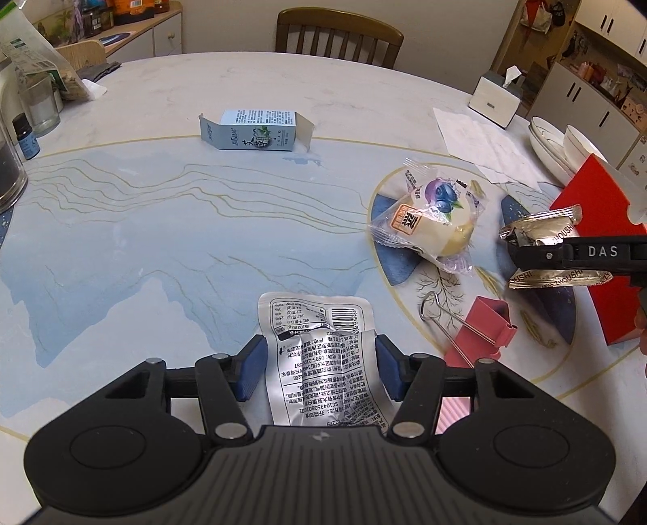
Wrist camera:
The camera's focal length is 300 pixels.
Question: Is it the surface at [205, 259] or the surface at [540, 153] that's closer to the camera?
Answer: surface at [205, 259]

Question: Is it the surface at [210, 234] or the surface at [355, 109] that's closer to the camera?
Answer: surface at [210, 234]

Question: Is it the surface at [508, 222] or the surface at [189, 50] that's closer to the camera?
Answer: surface at [508, 222]

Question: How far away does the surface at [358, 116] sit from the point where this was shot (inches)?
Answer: 13.4

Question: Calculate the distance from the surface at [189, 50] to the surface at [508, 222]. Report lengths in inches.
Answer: 47.1

